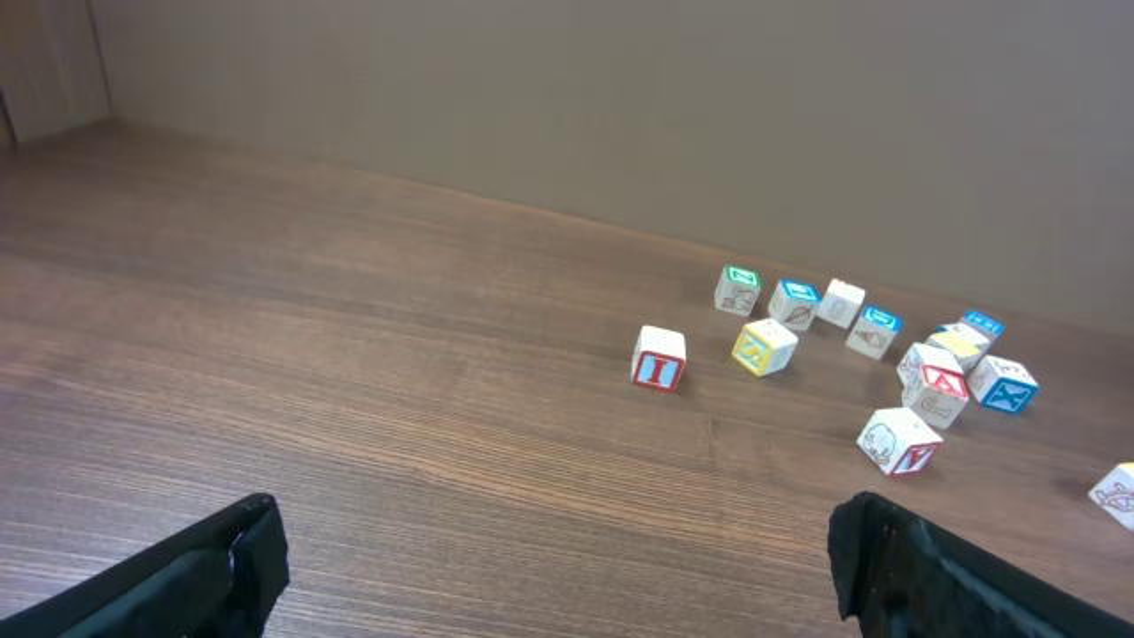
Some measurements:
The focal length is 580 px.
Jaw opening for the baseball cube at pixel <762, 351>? Maybe 0.039m.
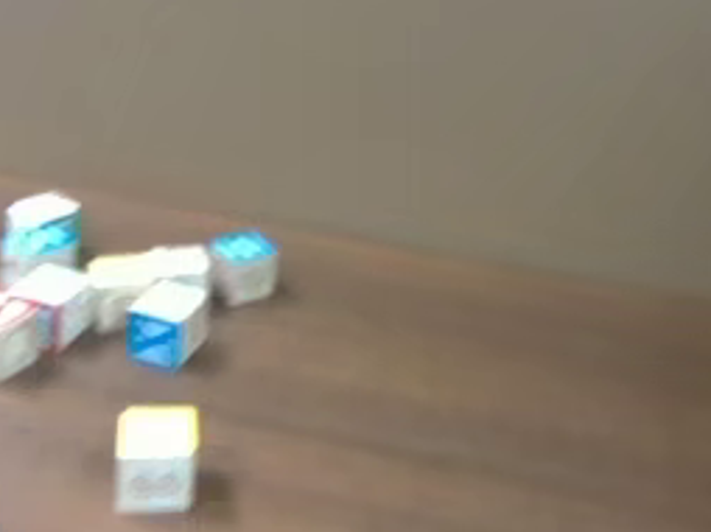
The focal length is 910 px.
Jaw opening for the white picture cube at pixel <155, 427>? Maybe 0.031m.
